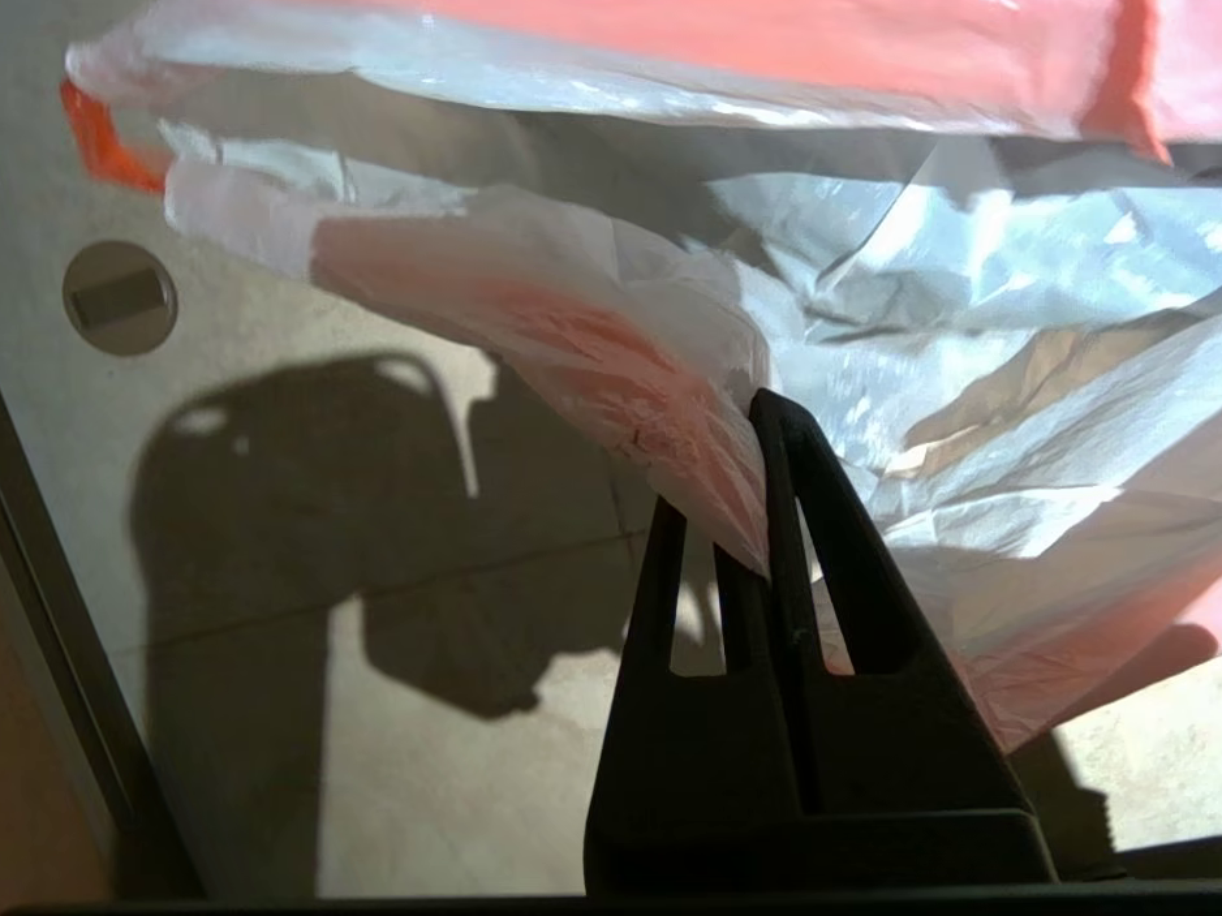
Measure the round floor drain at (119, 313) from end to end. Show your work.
True size ≈ 6.0 cm
Edge pixels: (119, 241), (119, 355)
Apparent size = 355 - 241 = 114 px
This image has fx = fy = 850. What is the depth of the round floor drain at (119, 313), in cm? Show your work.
Distance = focal length × true size / apparent size = 850 × 6.0 / 114 = 44.7 cm
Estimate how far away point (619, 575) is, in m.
0.463
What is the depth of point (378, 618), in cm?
47.5
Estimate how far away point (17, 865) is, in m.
0.410
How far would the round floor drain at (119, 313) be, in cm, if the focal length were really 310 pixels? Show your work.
Distance = focal length × true size / apparent size = 310 × 6.0 / 114 = 16.3 cm
